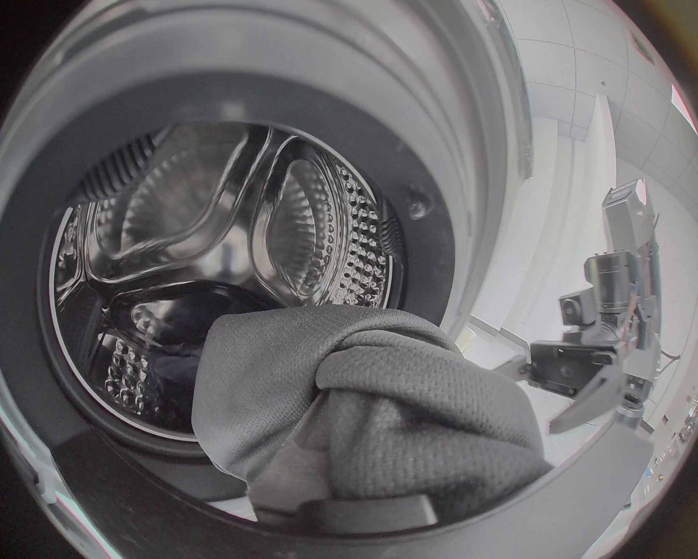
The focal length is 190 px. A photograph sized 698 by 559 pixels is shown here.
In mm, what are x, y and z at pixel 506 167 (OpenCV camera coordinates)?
(136, -96, 117)

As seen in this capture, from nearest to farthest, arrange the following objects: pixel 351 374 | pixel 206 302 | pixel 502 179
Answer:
pixel 351 374, pixel 502 179, pixel 206 302

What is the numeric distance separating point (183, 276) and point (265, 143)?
0.249m

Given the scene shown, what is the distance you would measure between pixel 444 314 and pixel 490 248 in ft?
0.304

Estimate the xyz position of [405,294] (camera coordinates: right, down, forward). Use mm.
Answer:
(58, 16, 190)

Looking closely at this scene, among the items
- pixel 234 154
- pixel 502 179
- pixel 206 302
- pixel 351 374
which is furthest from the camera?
pixel 206 302

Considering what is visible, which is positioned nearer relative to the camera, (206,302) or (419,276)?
(419,276)

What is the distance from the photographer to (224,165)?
0.745 ft

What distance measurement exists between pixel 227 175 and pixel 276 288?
0.700ft

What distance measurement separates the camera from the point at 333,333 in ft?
0.269

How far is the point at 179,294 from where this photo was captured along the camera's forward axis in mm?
253

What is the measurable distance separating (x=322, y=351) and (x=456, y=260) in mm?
105

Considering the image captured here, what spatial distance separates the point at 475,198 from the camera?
0.121 meters

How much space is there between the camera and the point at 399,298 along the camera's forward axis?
0.651ft

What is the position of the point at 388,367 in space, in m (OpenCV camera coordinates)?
(0.015, 0.033, 0.066)

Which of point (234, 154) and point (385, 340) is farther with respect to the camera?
point (234, 154)

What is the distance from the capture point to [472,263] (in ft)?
0.584

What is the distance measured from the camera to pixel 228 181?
236 mm

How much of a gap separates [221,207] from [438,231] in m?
0.290

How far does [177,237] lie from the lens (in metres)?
0.217

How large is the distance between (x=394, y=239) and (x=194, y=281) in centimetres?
31.4

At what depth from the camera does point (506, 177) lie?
12.5cm

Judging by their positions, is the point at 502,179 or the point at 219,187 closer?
the point at 502,179
